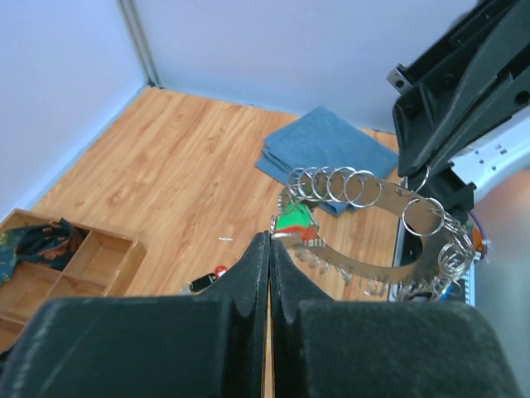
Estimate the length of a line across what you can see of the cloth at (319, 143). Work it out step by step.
True size ≈ 25.3 cm
Opposite edges: (263, 148), (376, 140)
Size in the image = √((376 - 263)² + (148 - 140)²) = 113 px
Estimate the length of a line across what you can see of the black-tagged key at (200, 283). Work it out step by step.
True size ≈ 4.9 cm
Opposite edges: (189, 289), (216, 276)
Size in the image = √((216 - 189)² + (289 - 276)²) = 30 px
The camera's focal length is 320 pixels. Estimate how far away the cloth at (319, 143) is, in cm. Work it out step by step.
Distance = focal length · true size / size in the image = 320 · 25.3 / 113 = 71.6 cm
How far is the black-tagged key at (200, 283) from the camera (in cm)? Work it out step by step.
Distance = focal length · true size / size in the image = 320 · 4.9 / 30 = 52.3 cm
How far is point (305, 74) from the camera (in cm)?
77.6
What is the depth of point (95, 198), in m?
0.667
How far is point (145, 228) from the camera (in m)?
0.618
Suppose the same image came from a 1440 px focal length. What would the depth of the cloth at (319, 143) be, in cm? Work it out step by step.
Distance = focal length · true size / size in the image = 1440 · 25.3 / 113 = 322.4 cm
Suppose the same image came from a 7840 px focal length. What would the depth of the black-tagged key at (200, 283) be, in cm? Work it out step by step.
Distance = focal length · true size / size in the image = 7840 · 4.9 / 30 = 1280.5 cm
